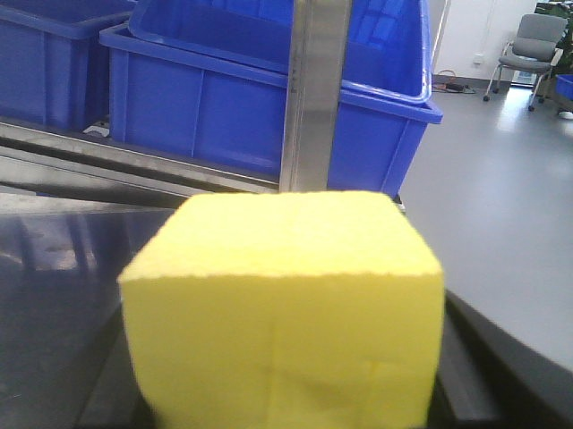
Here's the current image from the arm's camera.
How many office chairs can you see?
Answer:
I can see one office chair.
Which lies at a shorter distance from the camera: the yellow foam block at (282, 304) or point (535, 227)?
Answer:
That's the yellow foam block at (282, 304).
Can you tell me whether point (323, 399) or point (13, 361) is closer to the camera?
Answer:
Point (323, 399) sits closer.
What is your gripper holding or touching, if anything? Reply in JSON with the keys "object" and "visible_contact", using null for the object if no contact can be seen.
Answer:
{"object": null, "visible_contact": false}
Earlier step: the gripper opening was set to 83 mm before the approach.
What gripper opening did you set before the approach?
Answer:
83 mm
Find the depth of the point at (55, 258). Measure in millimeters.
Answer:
Maybe 479 millimetres.
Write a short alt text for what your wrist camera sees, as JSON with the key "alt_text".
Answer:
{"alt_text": "A blurry yellow block close to the camera, with blue plastic bins, a metal post and an office chair in the background"}
